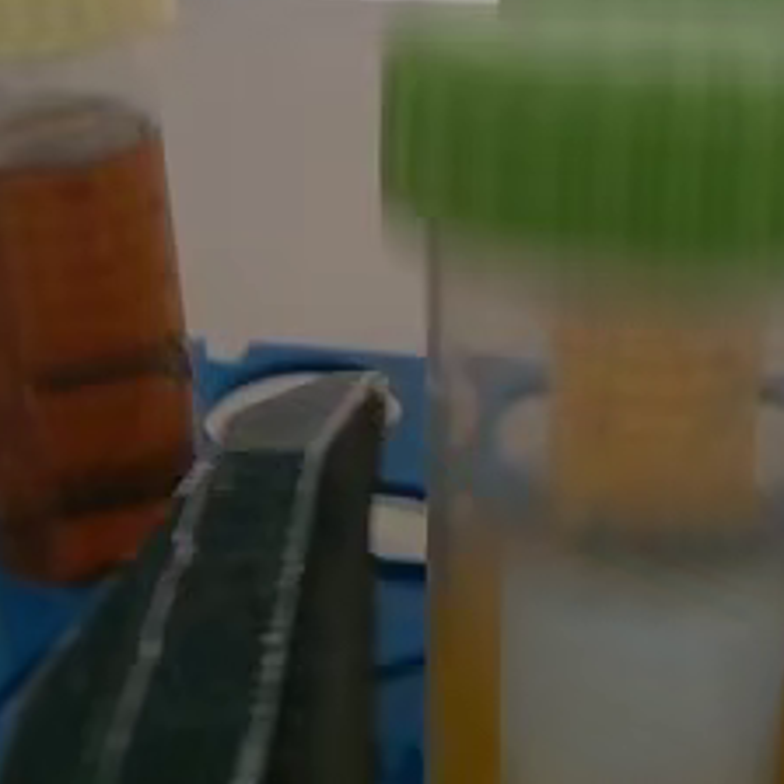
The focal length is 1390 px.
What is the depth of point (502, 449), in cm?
8.0
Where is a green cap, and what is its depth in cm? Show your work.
Pixel: (712, 148)
Opposite edges: (662, 263), (671, 25)
Size in the image = √((671 − 662)² + (263 − 25)²) = 238 px
Actual size ≈ 1.2 cm
Depth = focal length × actual size ÷ size in the image = 1390 × 1.2 ÷ 238 = 7.0 cm
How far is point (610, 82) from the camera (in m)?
0.067
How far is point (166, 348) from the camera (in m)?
0.153
